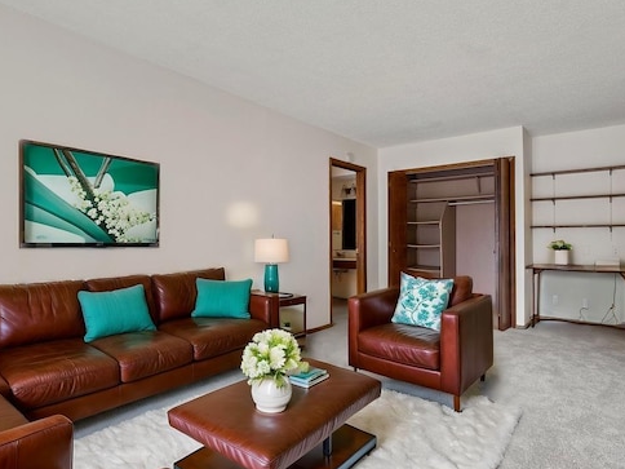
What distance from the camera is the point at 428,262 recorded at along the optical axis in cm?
627

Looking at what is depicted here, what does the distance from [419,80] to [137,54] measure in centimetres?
240

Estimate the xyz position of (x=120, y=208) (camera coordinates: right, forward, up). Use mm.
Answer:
(-1525, 3155, 204)

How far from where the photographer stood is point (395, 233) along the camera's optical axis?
5.89 meters

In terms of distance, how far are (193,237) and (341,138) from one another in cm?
266

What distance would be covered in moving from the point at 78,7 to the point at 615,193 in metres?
5.83

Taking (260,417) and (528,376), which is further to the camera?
(528,376)

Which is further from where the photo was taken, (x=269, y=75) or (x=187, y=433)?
(x=269, y=75)

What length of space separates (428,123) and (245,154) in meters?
2.28

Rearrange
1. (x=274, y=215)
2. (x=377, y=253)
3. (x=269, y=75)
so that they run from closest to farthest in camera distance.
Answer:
(x=269, y=75) < (x=274, y=215) < (x=377, y=253)

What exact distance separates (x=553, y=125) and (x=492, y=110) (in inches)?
46.1

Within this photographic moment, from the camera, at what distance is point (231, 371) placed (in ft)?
10.7

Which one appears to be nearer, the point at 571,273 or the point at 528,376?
the point at 528,376

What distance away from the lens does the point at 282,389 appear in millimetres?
1741

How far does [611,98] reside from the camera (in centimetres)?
388

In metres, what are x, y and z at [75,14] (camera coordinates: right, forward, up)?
(-1.57, 2.65, 1.46)

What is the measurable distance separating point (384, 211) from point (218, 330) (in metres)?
3.73

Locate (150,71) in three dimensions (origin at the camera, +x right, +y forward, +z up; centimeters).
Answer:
(-136, 333, 137)

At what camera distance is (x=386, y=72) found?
338 cm

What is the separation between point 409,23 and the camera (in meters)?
2.60

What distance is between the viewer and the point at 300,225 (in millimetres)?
4726

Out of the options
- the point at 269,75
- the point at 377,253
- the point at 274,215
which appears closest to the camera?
the point at 269,75

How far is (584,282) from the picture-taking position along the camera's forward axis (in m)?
5.05
